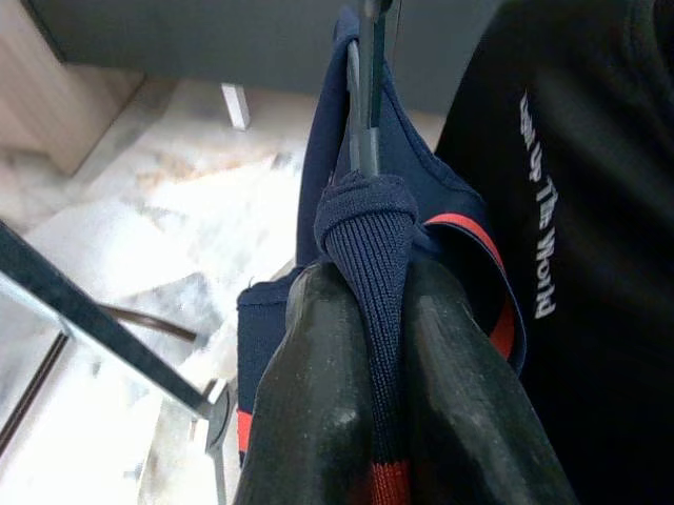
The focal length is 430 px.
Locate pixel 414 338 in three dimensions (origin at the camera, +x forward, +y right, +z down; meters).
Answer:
(0.066, 0.011, 0.013)

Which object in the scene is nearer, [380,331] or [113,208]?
[380,331]

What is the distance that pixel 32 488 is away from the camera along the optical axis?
739 millimetres

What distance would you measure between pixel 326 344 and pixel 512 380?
27 mm

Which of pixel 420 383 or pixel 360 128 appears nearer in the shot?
pixel 420 383

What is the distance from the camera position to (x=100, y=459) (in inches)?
29.93

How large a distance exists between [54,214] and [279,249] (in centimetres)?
56.1

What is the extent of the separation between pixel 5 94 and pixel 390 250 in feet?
3.543

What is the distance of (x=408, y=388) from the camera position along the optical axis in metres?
0.065

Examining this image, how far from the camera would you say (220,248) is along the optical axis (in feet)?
3.219

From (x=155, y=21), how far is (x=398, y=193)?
986mm

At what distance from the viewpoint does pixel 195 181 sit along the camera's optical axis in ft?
3.551

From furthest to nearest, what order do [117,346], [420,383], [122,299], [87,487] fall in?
[122,299]
[87,487]
[117,346]
[420,383]

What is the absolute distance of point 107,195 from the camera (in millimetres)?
1062

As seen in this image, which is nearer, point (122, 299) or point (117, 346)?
point (117, 346)

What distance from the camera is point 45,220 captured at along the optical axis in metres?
1.020

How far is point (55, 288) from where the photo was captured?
278 millimetres

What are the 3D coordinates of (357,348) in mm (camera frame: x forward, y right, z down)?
(63, 2, 14)

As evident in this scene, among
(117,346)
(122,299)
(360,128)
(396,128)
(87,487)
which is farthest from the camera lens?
(122,299)

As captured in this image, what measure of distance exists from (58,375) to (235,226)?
1.524 feet

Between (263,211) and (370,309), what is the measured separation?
0.989 metres

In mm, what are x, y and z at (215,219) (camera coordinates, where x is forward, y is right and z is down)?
(1023, -301, -77)

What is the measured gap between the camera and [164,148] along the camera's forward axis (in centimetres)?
114.0
